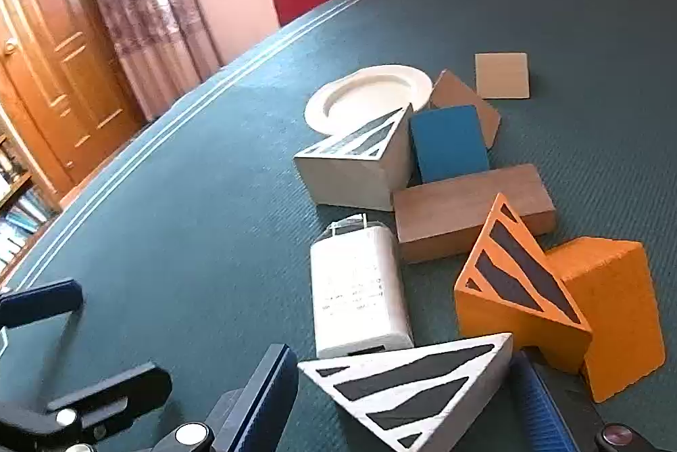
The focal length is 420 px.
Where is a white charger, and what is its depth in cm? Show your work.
Location: (361, 288)
Opposite edges: (311, 290), (400, 278)
Apparent span = sqrt((400 - 311)^2 + (290 - 278)^2) = 90 px
True span ≈ 2.9 cm
Distance = focal length * true span / apparent span = 420 * 2.9 / 90 = 13.5 cm
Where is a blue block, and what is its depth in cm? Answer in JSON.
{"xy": [448, 143], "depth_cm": 17.4}
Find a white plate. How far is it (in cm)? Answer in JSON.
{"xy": [367, 95], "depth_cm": 21.1}
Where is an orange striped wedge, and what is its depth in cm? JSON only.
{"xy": [519, 288], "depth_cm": 11.0}
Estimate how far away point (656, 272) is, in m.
0.13
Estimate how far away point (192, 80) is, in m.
1.77
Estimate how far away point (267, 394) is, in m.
0.09
